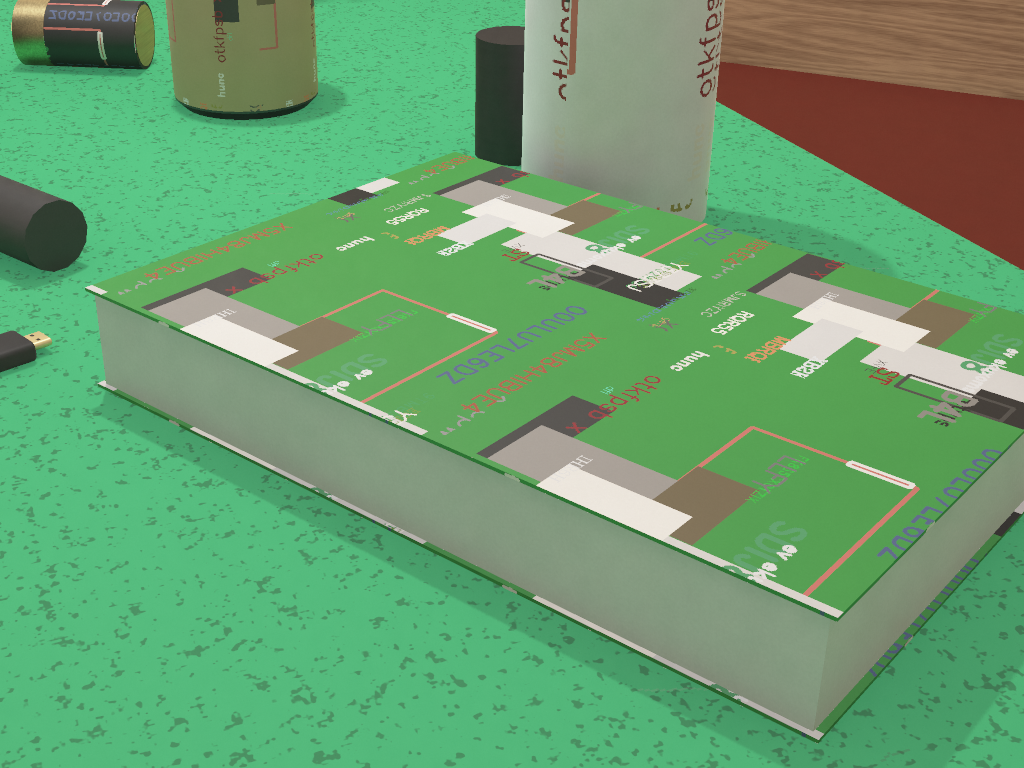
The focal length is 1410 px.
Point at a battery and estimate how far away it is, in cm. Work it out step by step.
Location: (84, 33)
Edge pixels: (12, 30), (154, 35)
Size in the image = sqrt((154 - 12)^2 + (35 - 30)^2) = 142 px
Physical size: about 6.7 cm
Distance from the camera = focal length * physical size / size in the image = 1410 * 6.7 / 142 = 66.5 cm
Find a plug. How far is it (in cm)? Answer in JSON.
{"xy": [20, 348], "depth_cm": 41.8}
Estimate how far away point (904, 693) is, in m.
0.30
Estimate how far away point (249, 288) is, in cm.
39.7
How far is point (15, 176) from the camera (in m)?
0.56
